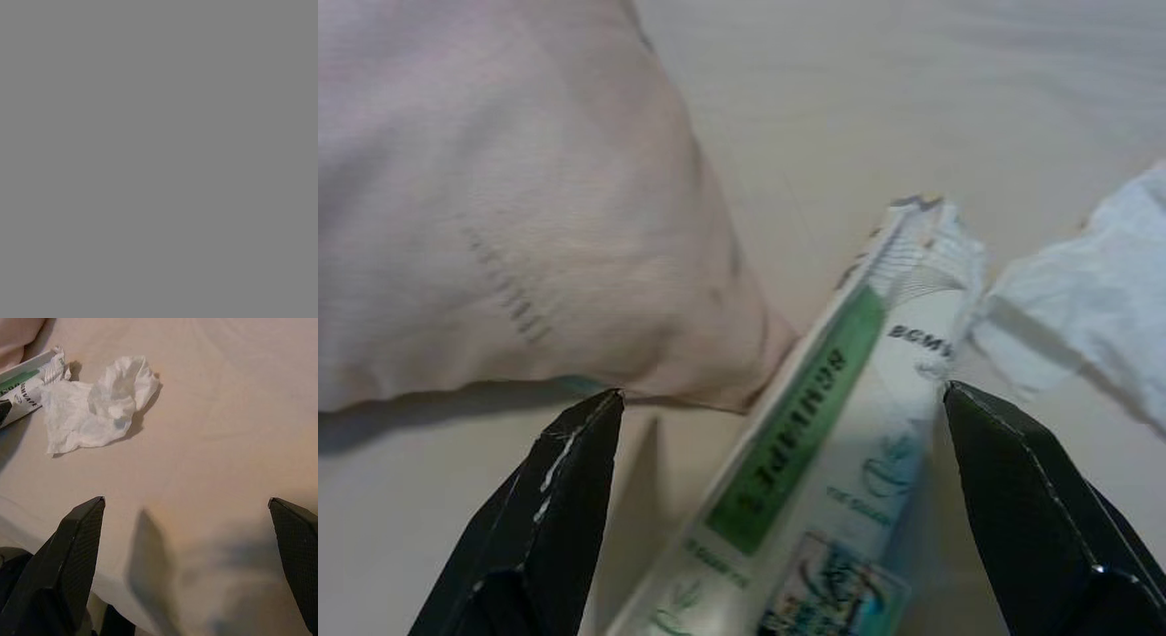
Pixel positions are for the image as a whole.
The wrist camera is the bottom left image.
estimated depth of the spot at pixel (17,470) = 19.2 cm.
camera-to-spot at pixel (282,419) distance = 13.4 cm.
depth to the tissue located at (98,401) = 15.0 cm.
the spot at pixel (145,616) depth from viewpoint = 12.7 cm.
depth to the spot at pixel (169,477) = 14.3 cm.
the spot at pixel (29,403) vs the spot at pixel (254,464) nearer = The spot at pixel (254,464).
depth reading for the spot at pixel (107,344) = 20.8 cm.
range the spot at pixel (282,419) to the tissue located at (98,401) = 9.9 cm.
